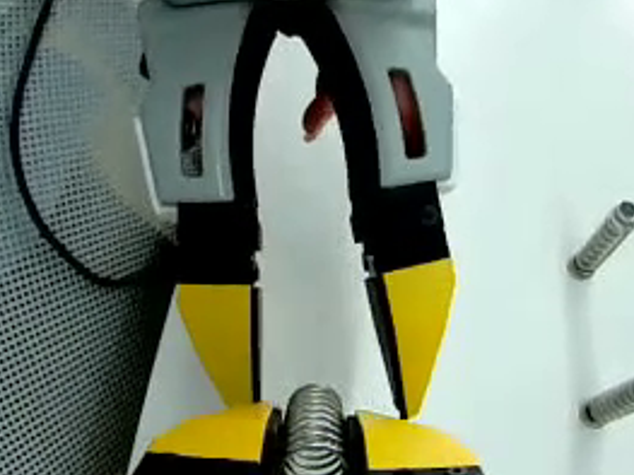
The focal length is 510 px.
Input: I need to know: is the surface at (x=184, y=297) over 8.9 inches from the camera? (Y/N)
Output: N
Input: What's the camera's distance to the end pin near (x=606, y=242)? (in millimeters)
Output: approx. 227 millimeters
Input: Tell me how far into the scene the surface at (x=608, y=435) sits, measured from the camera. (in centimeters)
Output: approx. 21.4 centimeters
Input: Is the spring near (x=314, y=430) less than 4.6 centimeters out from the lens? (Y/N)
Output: N
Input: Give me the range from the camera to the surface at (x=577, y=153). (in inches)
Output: approx. 11.8 inches
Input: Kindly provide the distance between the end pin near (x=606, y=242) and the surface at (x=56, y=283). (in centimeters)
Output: approx. 27.3 centimeters
